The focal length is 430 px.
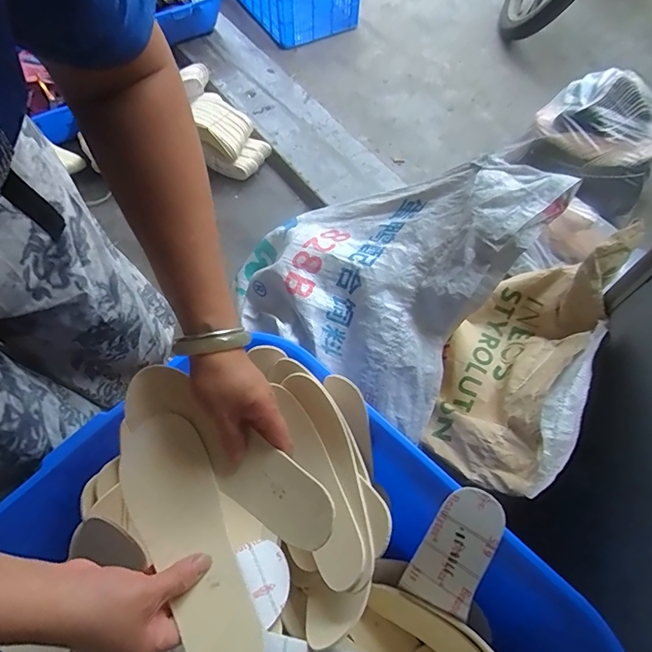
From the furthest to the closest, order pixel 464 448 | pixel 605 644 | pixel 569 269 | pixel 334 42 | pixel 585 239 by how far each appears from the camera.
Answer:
1. pixel 334 42
2. pixel 585 239
3. pixel 569 269
4. pixel 464 448
5. pixel 605 644

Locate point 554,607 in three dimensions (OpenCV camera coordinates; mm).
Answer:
(220, 271, 418)

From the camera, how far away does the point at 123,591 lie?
0.322m

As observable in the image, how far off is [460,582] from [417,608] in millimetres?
76

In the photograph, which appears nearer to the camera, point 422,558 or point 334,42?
point 422,558

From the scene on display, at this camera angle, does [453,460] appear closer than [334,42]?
Yes

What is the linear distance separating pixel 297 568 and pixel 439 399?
11.79 inches

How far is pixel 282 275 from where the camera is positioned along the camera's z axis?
69.0cm

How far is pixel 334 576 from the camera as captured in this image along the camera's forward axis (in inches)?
16.83

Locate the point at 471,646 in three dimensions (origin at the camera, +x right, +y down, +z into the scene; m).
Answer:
(0.151, 0.333, 0.451)

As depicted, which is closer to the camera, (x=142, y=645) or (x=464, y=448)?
(x=142, y=645)

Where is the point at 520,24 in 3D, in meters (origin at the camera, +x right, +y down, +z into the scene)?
(0.912, -1.416, 2.036)

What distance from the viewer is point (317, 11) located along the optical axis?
197.9 centimetres

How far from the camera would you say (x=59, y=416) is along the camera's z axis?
2.163ft

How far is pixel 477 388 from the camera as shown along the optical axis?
2.171 feet

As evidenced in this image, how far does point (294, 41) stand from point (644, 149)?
4.954ft

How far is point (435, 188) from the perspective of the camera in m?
0.664

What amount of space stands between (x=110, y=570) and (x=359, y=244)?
52.1 centimetres

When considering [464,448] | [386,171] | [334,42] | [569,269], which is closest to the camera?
[464,448]

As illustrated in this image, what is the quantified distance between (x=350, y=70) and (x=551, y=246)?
1.244 meters

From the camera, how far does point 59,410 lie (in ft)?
2.167

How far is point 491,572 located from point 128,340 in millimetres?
668

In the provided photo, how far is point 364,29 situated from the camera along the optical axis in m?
2.108
